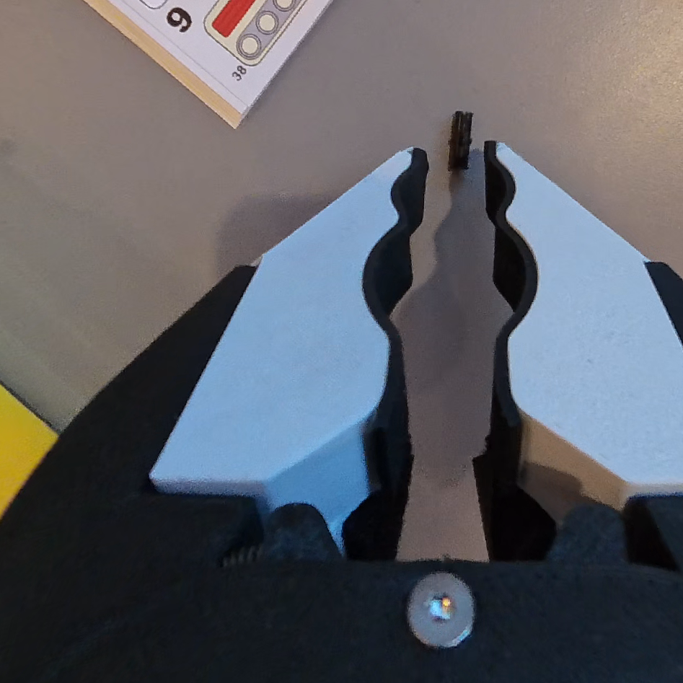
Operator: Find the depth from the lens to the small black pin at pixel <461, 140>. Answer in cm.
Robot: 14.7
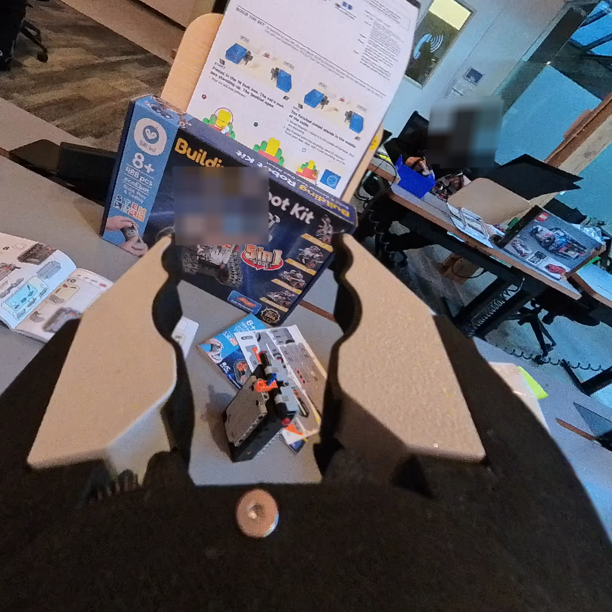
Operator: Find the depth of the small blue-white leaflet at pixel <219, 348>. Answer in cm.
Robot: 49.9
